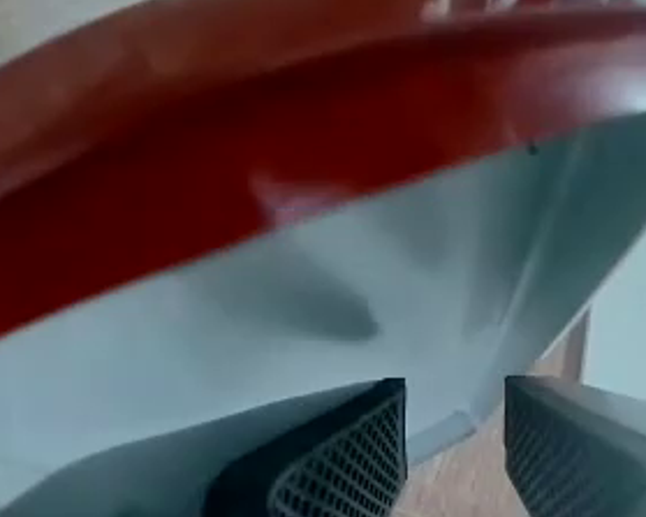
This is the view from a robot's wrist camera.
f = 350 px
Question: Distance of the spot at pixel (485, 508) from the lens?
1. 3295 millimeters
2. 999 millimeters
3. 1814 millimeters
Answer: 3

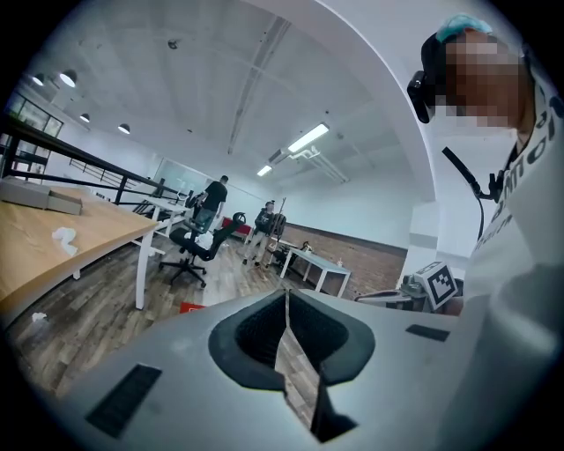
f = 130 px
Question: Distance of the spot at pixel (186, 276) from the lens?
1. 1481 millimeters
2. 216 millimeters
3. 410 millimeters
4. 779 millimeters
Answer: 1

